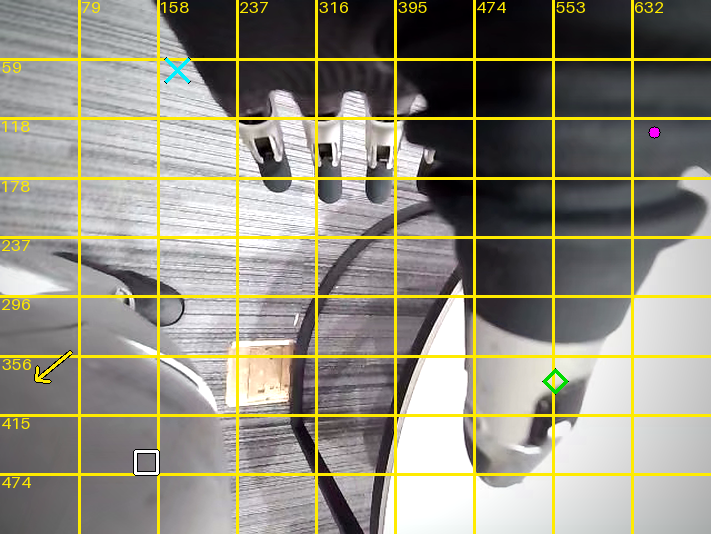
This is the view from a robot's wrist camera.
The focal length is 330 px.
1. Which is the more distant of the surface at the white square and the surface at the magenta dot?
The surface at the white square, I'd say.
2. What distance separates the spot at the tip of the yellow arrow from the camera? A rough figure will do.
It's 0.11 m away.
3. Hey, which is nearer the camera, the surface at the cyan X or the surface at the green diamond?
The surface at the green diamond is closer to the camera.
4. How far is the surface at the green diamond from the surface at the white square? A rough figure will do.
About 0.14 m apart.
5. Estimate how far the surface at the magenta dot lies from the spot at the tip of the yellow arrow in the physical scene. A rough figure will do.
It comes to 0.18 m.
